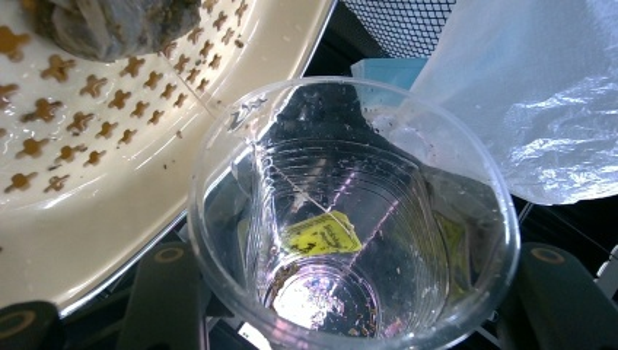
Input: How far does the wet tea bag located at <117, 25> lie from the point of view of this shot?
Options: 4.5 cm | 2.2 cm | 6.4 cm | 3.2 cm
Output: 6.4 cm
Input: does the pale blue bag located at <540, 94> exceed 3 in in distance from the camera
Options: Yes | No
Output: Yes
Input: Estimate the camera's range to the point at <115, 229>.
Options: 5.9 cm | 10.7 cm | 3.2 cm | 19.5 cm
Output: 10.7 cm
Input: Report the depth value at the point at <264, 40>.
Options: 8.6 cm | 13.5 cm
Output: 13.5 cm
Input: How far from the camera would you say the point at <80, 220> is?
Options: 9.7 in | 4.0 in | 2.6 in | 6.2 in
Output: 4.0 in
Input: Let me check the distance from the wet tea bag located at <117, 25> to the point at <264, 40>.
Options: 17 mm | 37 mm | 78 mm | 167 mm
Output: 78 mm
